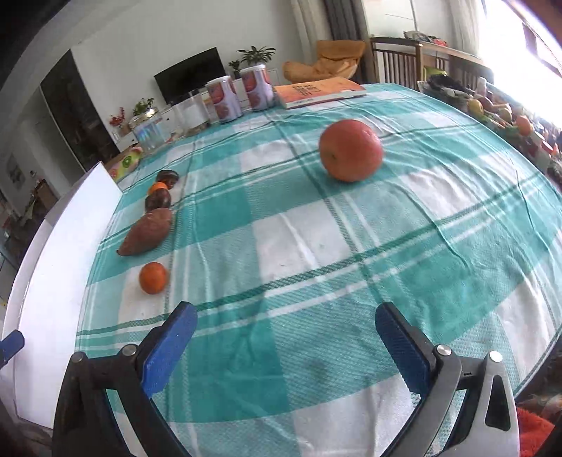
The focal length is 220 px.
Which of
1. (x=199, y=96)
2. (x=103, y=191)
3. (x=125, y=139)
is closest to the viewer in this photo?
(x=103, y=191)

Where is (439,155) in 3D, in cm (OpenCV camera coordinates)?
(21.7, -12.1, 22.8)

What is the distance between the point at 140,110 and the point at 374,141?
10.401 ft

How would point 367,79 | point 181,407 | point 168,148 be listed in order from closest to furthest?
point 181,407, point 168,148, point 367,79

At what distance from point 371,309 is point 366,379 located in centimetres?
4.9

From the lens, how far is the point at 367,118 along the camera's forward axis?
0.323 metres

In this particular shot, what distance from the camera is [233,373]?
0.425ft

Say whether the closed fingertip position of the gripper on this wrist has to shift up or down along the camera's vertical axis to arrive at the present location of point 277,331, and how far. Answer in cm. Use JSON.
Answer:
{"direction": "down", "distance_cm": 2.7}

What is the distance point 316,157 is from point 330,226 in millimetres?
126

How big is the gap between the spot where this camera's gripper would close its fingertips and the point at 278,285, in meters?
0.039

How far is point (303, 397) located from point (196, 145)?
1.588 feet

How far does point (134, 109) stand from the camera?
6.494 feet

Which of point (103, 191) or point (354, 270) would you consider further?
point (103, 191)

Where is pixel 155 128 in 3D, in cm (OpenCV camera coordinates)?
(-33.6, -29.5, 43.2)

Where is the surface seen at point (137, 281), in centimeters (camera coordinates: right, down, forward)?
(-17.2, 4.6, 20.7)

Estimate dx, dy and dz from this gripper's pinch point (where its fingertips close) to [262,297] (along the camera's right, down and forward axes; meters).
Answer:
(-0.018, 0.007, 0.035)

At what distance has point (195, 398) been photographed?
0.393 feet

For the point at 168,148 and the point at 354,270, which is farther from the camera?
the point at 168,148

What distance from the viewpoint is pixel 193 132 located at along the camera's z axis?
0.480m

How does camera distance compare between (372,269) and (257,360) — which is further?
(372,269)

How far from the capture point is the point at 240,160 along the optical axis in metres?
0.315

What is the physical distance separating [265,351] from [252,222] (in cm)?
12.9

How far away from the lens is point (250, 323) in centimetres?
15.2

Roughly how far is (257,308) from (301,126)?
1.058 feet

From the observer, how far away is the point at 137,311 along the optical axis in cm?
18.0

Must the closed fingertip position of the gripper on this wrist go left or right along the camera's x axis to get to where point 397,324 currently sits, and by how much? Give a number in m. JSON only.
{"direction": "right", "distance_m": 0.051}

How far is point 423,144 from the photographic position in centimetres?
25.0
